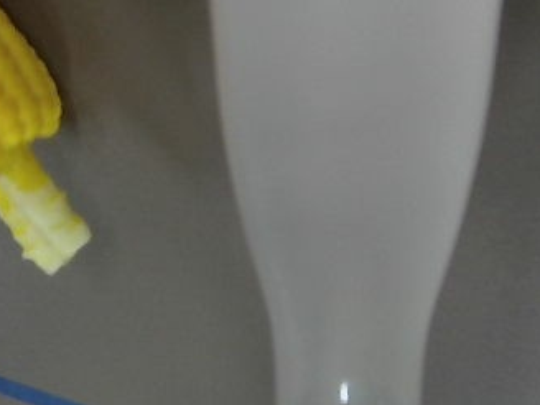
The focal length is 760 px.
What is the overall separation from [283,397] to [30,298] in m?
0.163

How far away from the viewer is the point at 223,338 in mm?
246

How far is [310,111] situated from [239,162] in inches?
0.69

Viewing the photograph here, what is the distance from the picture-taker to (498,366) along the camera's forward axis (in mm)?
211

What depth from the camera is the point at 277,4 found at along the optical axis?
0.376ft

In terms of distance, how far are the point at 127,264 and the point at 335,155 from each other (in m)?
0.142

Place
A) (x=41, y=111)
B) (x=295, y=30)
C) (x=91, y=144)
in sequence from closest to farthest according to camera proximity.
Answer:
(x=295, y=30) → (x=41, y=111) → (x=91, y=144)

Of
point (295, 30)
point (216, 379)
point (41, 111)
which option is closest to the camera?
point (295, 30)

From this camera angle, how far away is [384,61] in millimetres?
114

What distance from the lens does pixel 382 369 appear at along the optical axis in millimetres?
129

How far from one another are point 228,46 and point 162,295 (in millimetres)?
139

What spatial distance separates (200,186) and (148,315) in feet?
0.192

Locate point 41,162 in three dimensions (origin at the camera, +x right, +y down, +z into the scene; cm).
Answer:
(-7.1, -1.3, 23.7)

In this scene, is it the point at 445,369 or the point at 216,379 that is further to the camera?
the point at 216,379

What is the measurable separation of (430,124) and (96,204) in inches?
5.65

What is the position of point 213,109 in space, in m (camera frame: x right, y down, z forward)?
(-0.015, -0.025, 0.204)

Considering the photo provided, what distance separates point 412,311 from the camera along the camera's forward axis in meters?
0.129

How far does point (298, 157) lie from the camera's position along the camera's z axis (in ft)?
0.395

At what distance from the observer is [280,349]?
13.5 centimetres

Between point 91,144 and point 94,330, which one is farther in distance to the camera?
point 94,330

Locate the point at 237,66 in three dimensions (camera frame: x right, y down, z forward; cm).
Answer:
(-0.5, -2.2, 12.2)

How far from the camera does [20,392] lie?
1.000 feet
